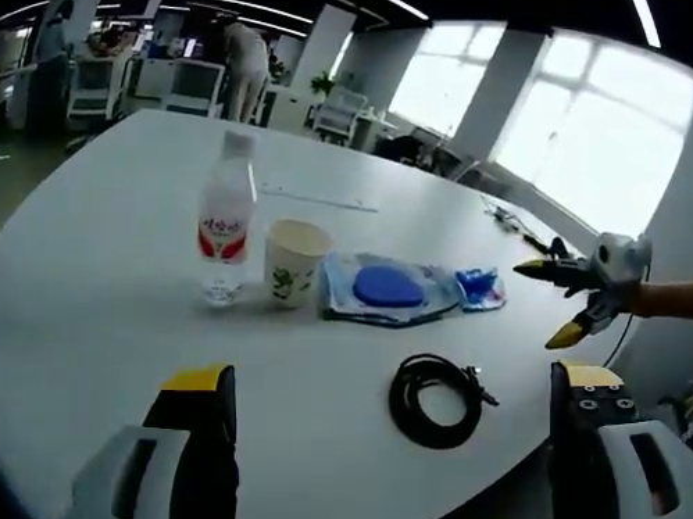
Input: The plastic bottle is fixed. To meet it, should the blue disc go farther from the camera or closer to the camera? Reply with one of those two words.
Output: closer
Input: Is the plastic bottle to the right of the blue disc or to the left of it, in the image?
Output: left
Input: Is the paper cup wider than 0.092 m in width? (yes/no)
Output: No.
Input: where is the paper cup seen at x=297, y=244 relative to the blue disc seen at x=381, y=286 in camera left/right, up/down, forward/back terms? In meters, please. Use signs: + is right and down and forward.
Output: [-0.083, -0.058, -0.115]
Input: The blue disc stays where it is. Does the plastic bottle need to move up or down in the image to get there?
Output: down
